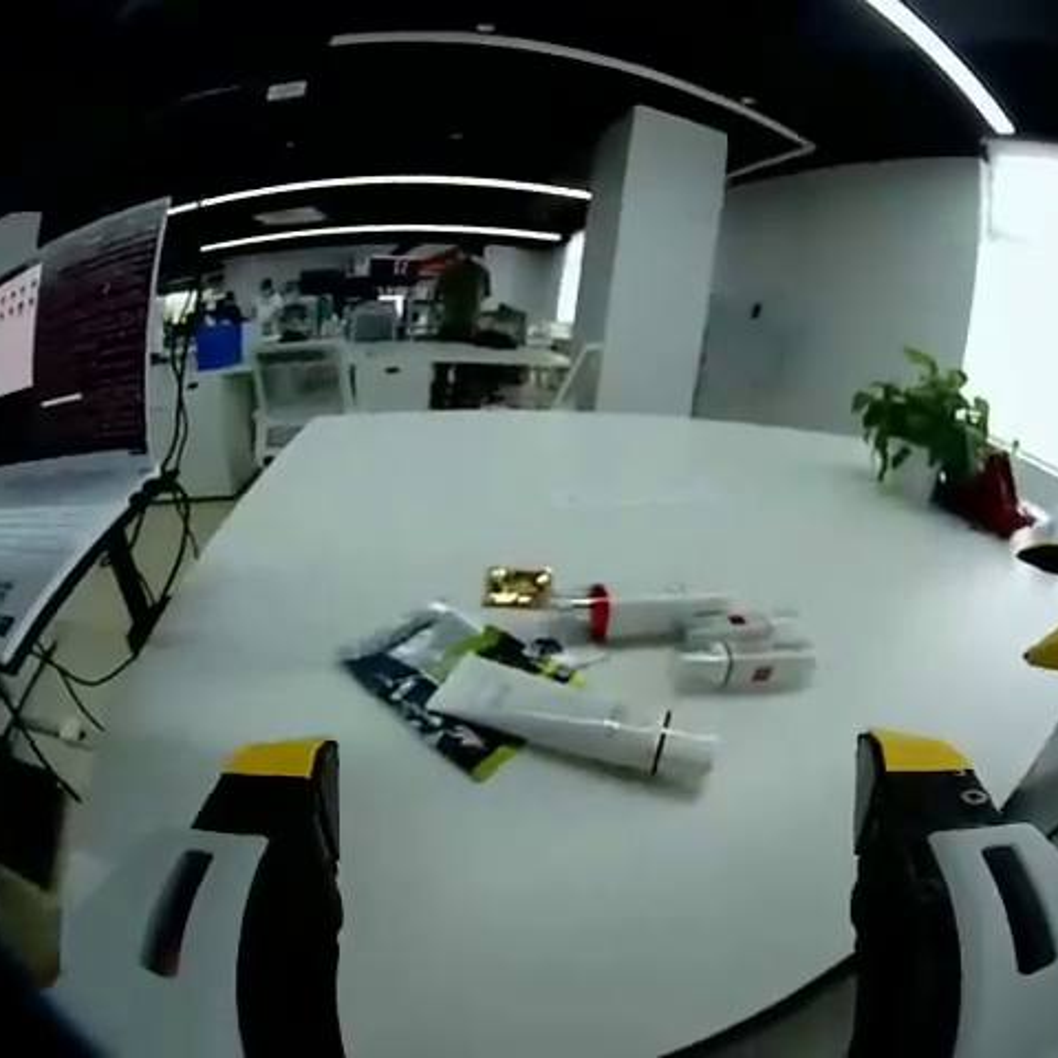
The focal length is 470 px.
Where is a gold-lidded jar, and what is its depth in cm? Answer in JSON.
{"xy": [519, 583], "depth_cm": 45.3}
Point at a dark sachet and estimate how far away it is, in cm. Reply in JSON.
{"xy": [422, 668], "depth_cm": 32.4}
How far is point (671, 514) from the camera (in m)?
0.657
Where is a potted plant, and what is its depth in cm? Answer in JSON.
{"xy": [929, 419], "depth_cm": 82.7}
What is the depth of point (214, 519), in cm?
177.2
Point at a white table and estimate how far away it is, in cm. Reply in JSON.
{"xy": [543, 508], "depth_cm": 62.5}
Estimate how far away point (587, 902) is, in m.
0.184
